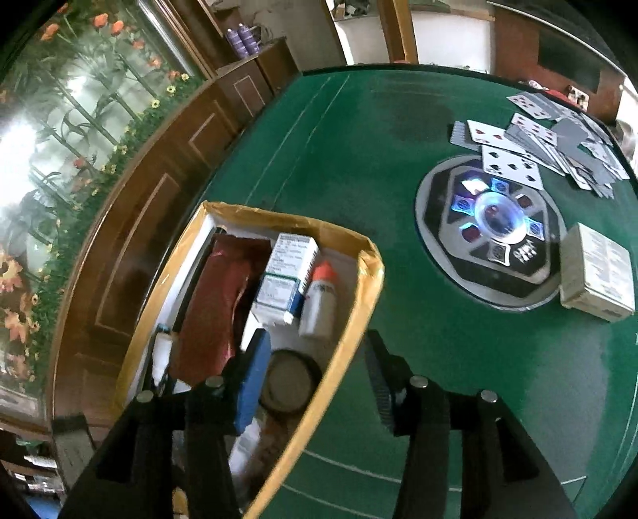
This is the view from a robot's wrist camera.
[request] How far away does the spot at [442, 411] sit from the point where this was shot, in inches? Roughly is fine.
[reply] Somewhere near 2 in.
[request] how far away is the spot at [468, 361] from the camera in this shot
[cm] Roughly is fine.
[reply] Maybe 16 cm.
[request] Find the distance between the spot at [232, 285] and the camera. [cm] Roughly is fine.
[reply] Roughly 23 cm from the viewpoint.
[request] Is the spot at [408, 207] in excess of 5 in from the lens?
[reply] Yes
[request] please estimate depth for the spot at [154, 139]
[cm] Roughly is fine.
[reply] 74 cm or so.
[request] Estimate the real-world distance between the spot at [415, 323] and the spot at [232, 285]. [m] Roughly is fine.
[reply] Looks like 0.17 m.
